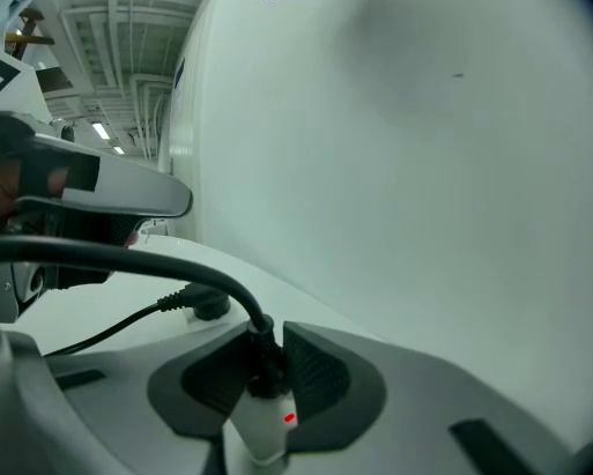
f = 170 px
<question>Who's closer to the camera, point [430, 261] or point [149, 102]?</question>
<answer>Point [430, 261].</answer>
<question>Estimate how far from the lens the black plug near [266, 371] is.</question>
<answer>8.8 cm.</answer>
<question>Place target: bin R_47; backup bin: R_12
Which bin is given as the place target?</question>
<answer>The place target is bin R_47.</answer>
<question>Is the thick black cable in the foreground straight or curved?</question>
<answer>The thick black cable is curved, arching over and bending downward.</answer>
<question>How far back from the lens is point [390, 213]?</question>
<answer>14.8 cm.</answer>
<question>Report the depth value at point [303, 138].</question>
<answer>22.0 cm.</answer>
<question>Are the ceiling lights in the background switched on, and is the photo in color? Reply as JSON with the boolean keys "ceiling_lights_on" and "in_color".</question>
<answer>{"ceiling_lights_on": true, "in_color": true}</answer>
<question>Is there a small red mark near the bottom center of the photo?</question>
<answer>Yes, there is.</answer>
